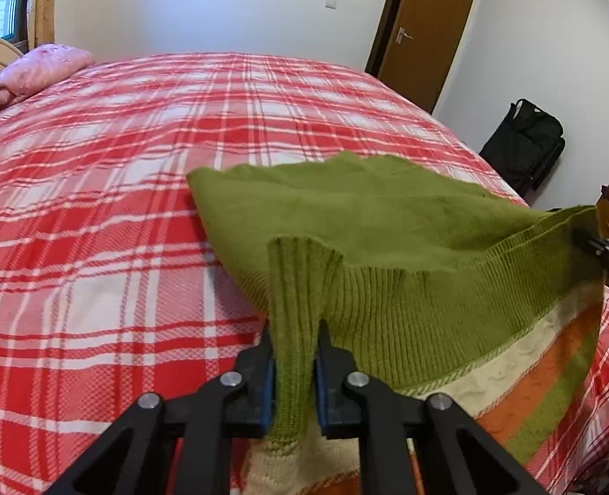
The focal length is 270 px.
1. Check: the spot at pixel (171, 185) nearer than 10 cm to camera?
Options: Yes | No
No
2. I want to know how far the spot at pixel (423, 130) is from the camera.
Options: 56 cm | 106 cm
56 cm
3. So how far away from us is the spot at pixel (333, 62) in this picture?
Options: 192 cm | 369 cm
192 cm
4. What is the range offset of the spot at pixel (227, 59) behind the spot at pixel (179, 313)?
Options: 34 cm | 126 cm | 66 cm | 244 cm
66 cm
5. Which object lies further away from the lens, the spot at pixel (346, 173) or the spot at pixel (183, 205)?
Options: the spot at pixel (183, 205) | the spot at pixel (346, 173)
the spot at pixel (346, 173)
